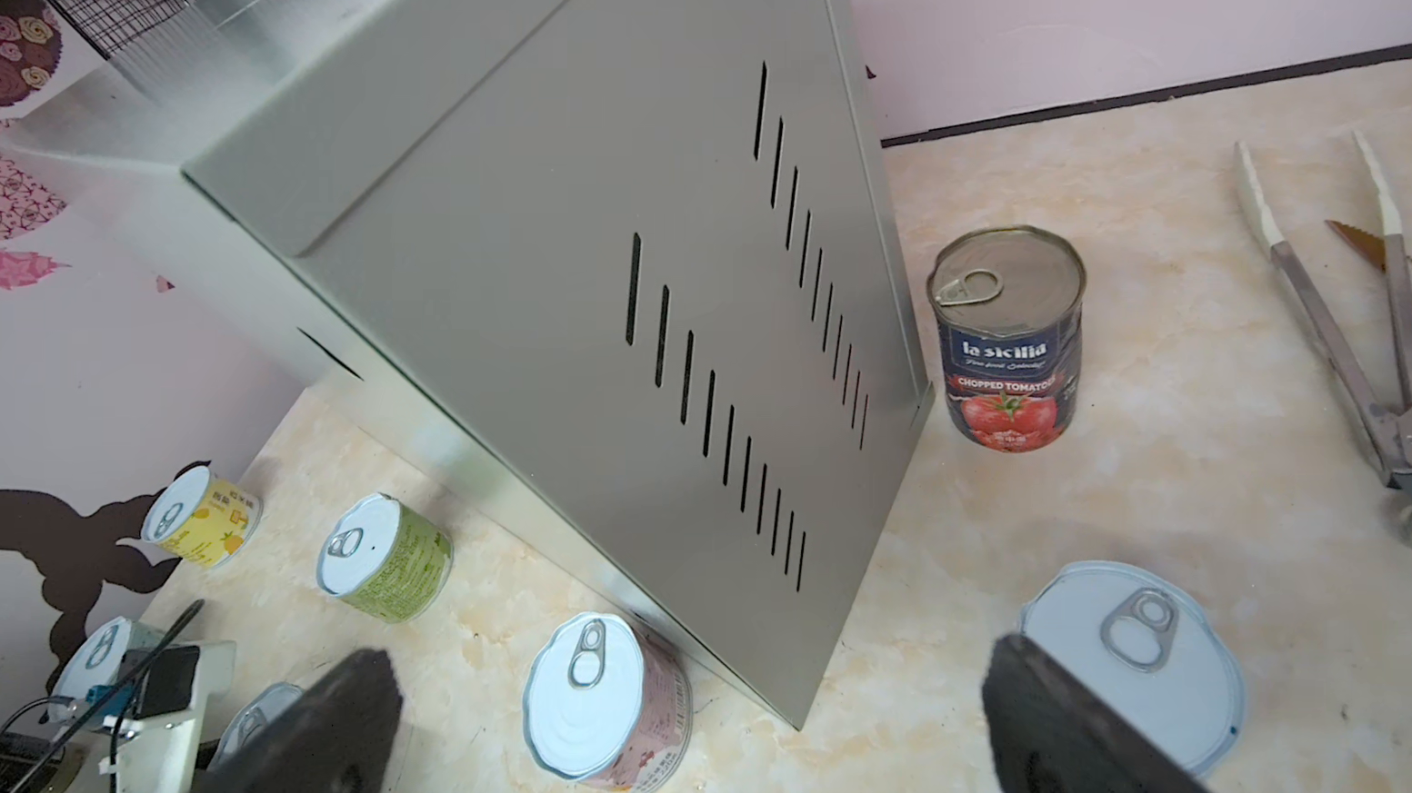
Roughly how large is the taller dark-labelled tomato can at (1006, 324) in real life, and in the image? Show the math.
True size ≈ 12.3 cm
Opposite edges: (1006, 227), (1006, 451)
Size in pixels = 451 - 227 = 224 px
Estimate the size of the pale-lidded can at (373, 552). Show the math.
True size ≈ 9.3 cm
Opposite edges: (333, 530), (440, 591)
Size in pixels = sqrt((440 - 333)^2 + (591 - 530)^2) = 123 px
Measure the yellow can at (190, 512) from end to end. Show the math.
True size ≈ 9.0 cm
Opposite edges: (162, 494), (242, 545)
Size in pixels = sqrt((242 - 162)^2 + (545 - 494)^2) = 95 px
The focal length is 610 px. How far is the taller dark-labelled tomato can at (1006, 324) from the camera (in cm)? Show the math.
Distance from the camera = focal length * true size / size in pixels = 610 * 12.3 / 224 = 33.5 cm
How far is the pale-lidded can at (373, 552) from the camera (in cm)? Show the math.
Distance from the camera = focal length * true size / size in pixels = 610 * 9.3 / 123 = 46.1 cm
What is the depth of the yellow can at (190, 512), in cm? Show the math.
Distance from the camera = focal length * true size / size in pixels = 610 * 9.0 / 95 = 57.8 cm
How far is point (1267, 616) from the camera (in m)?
0.279
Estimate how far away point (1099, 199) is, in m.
0.457
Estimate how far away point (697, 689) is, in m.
0.358
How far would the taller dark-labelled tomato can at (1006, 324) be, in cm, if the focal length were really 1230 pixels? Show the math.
Distance from the camera = focal length * true size / size in pixels = 1230 * 12.3 / 224 = 67.5 cm
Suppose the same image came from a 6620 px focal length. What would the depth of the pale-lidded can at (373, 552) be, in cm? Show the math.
Distance from the camera = focal length * true size / size in pixels = 6620 * 9.3 / 123 = 500.5 cm
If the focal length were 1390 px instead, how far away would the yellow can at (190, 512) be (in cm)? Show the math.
Distance from the camera = focal length * true size / size in pixels = 1390 * 9.0 / 95 = 131.7 cm
